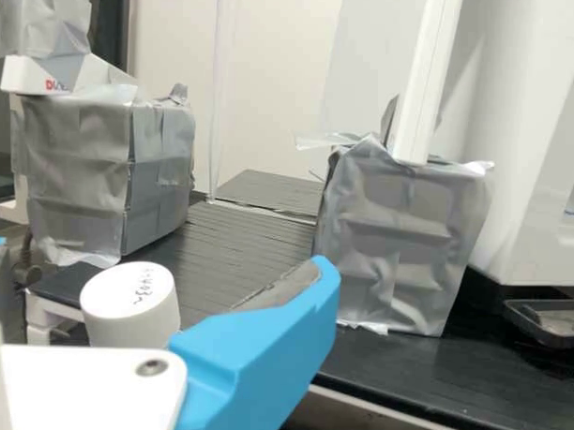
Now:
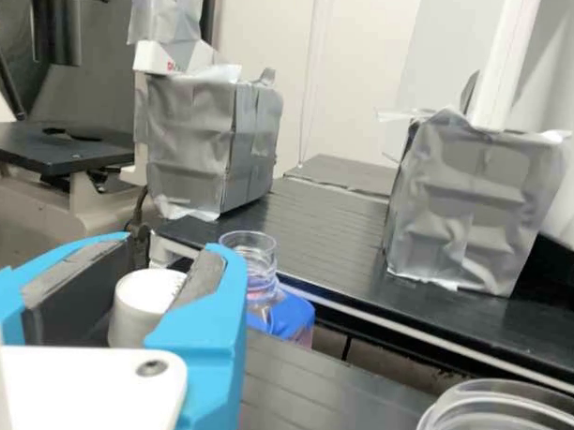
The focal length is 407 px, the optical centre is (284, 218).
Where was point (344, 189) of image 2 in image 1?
[271, 211]
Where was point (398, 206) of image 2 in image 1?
[322, 243]
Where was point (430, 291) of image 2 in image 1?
[360, 338]
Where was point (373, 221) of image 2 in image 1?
[302, 250]
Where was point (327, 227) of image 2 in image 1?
[250, 262]
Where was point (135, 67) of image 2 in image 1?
[3, 87]
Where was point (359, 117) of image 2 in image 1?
[288, 129]
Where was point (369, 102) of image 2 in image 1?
[296, 114]
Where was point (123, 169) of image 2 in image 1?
[1, 205]
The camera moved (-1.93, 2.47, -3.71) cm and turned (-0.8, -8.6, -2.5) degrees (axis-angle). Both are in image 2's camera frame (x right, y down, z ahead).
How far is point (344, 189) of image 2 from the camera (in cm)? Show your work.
Same point in image 1: (271, 211)
Lens distortion: small
With the camera's turn undone = (271, 211) rotated by (0.8, 8.6, 2.5) degrees = (333, 206)
Shift in y = 206 - 189 = 17 px
Pixels from centre = 206 - 218 = -12 px
Depth = (focal length · move down - pixels from centre · move ahead) / shift = (407 · 2.47 - (-12) · (-3.71)) / 17 = (1005.29 - 44.52) / 17 = 960.77 / 17 = 56.5 cm
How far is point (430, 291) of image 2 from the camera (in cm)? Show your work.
Same point in image 1: (360, 338)
Lens distortion: small
With the camera's turn undone = (360, 338) rotated by (0.8, 8.6, 2.5) degrees = (420, 341)
Shift in y = 341 - 291 = 50 px
Pixels from centre = 341 - 218 = 123 px
Depth = (focal length · move down - pixels from centre · move ahead) / shift = (407 · 2.47 - 123 · (-3.71)) / 50 = (1005.29 - (-456.33)) / 50 = 1461.62 / 50 = 29.2 cm
